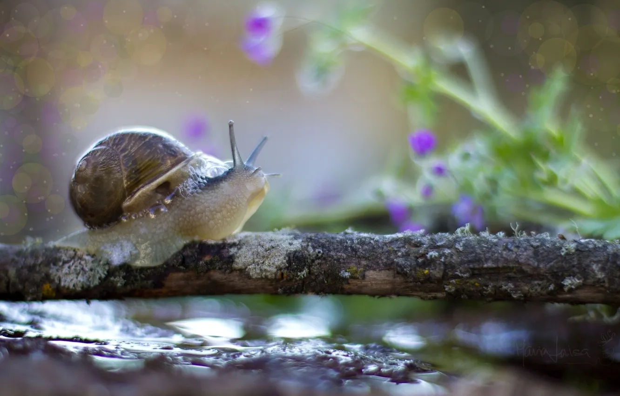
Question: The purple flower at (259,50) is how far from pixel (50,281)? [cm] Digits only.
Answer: 7.9

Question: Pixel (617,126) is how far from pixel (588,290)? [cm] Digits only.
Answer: 12.7

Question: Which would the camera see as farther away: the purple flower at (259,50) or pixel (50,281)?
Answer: purple flower at (259,50)

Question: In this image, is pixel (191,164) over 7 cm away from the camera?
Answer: Yes.

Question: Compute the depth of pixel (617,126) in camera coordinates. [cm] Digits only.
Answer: 21.8

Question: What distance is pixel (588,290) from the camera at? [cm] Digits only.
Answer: 11.2

